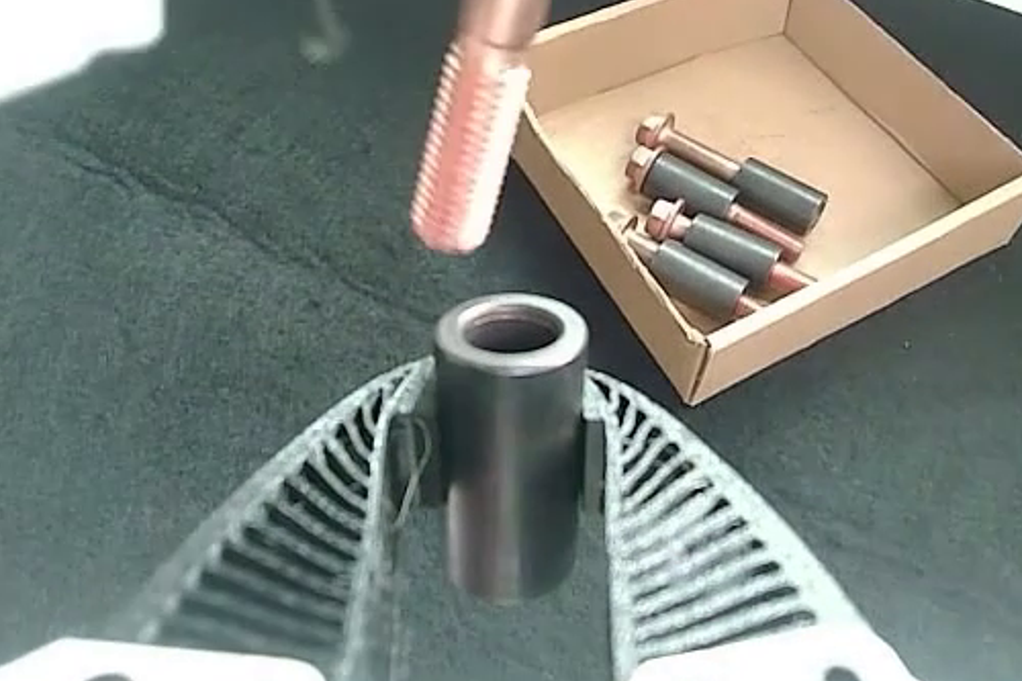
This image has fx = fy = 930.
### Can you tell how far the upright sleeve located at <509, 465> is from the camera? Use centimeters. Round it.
About 12 cm.

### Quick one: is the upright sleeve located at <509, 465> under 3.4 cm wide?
Yes.

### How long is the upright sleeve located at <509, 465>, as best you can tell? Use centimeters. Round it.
About 4 cm.

